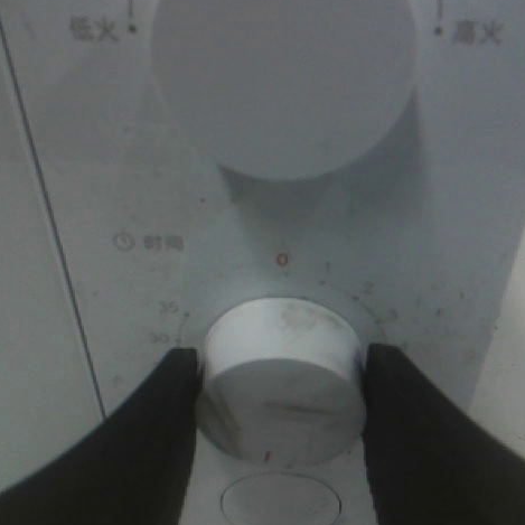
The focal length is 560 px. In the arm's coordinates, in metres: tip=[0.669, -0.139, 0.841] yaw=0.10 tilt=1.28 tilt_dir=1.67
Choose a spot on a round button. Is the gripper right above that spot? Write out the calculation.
Round button: at (281, 508)
Going straight down, the gripper lands at: (279, 385)
Gap right in the image ≈ 0.004 m
Gap up in the image ≈ 0.007 m, after correcting for the viewing angle (in raw pixels, the point is below the landing spot)
Image right, in the arm's axes = (cos(yaw), sin(yaw)) = (cos(0.10), sin(0.10)) = (0.995, 0.100)
Image up, in the arm's axes = (-sin(yaw), cos(yaw)) = (-0.100, 0.995)
Move = gap right × image right + gap up × image up = 0.004 × (0.995, 0.100) + 0.007 × (-0.100, 0.995) = (0.003, 0.007) m
New position = tip + move = (0.669, -0.139) + (0.003, 0.007) = (0.672, -0.132) m
Length of the move = √(0.003² + 0.007²) = 0.008 m
Lined up (within 0.02 m)? 0.008 < 0.02, so yes
